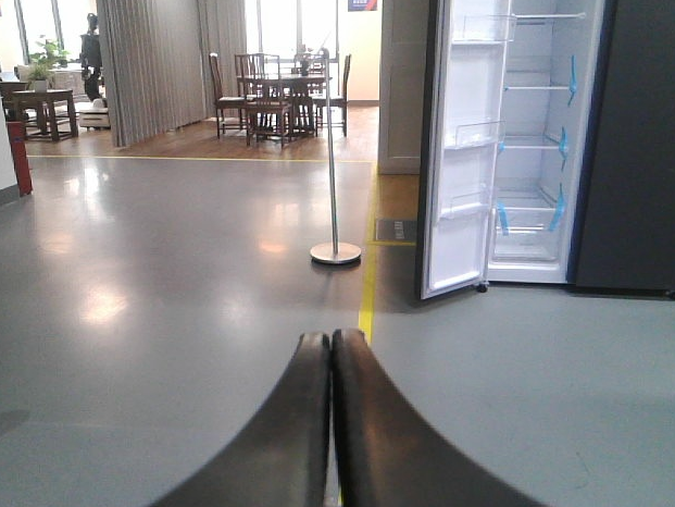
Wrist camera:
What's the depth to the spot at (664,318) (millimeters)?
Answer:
2299 mm or so.
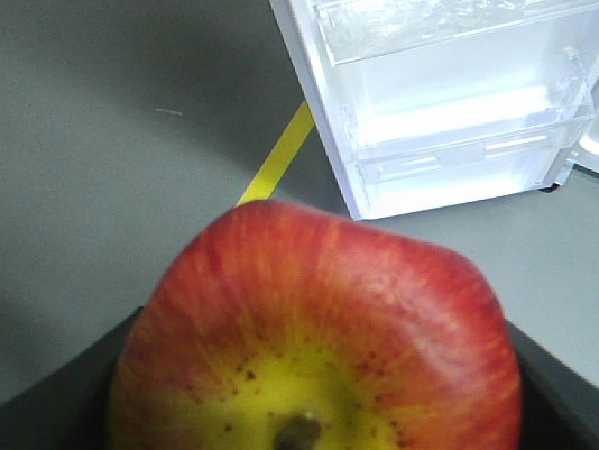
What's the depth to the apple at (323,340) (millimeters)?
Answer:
86 mm or so.
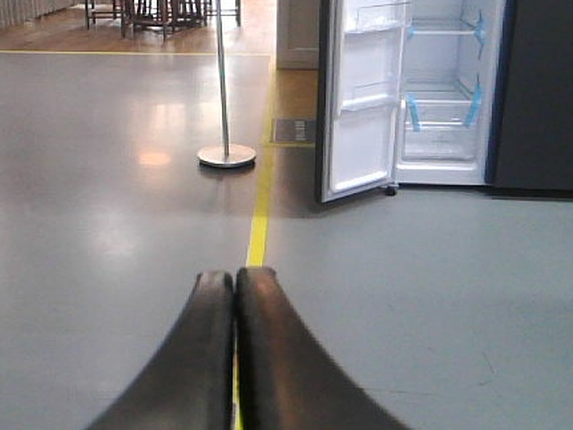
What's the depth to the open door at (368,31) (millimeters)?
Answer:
2247 mm or so.
